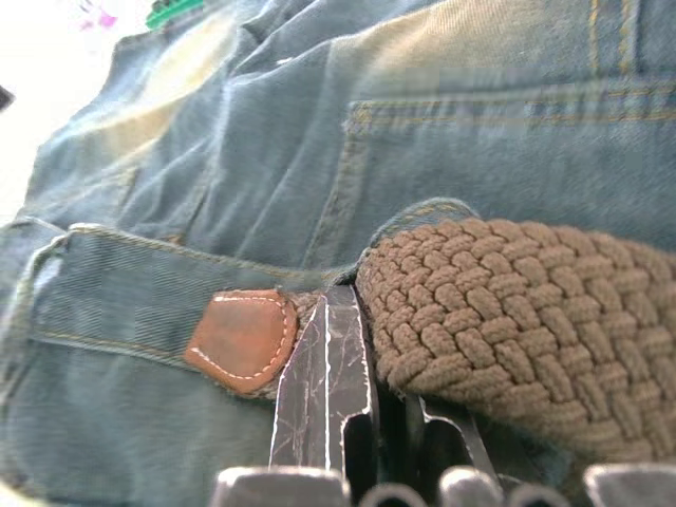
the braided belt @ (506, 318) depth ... 6.0 centimetres.
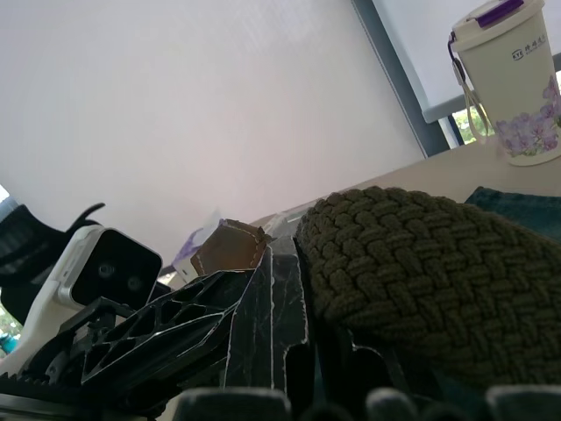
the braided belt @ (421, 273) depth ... 6.5 centimetres.
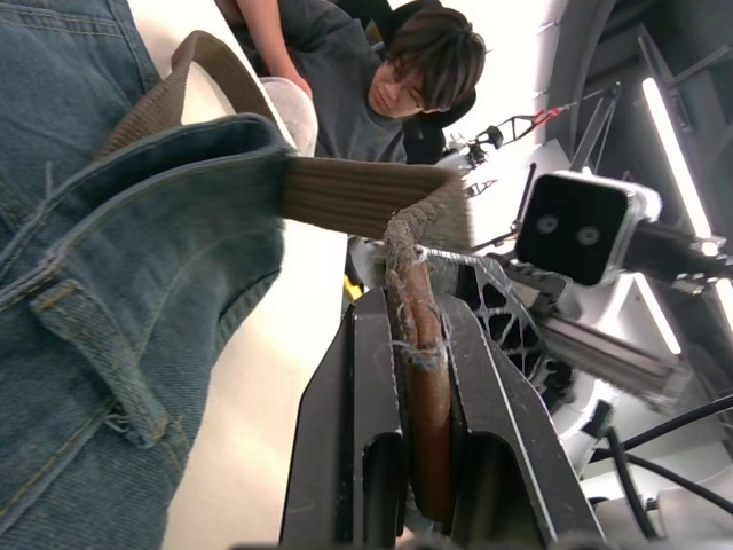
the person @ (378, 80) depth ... 122.1 centimetres.
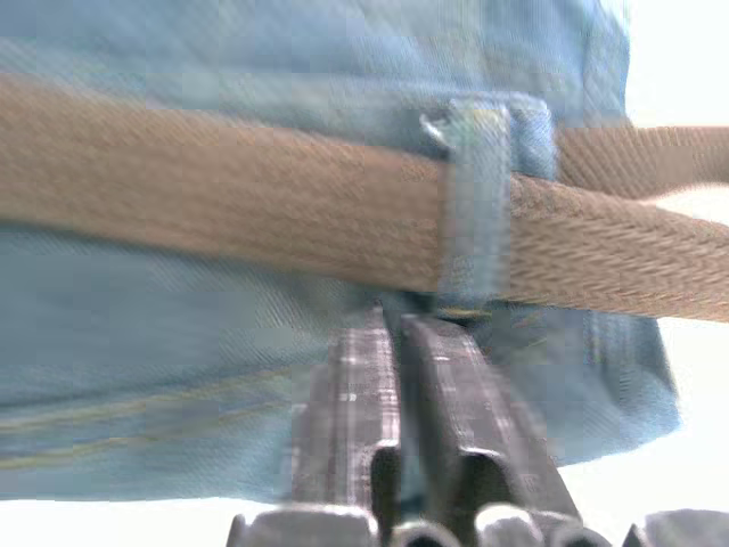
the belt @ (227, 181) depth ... 9.7 centimetres.
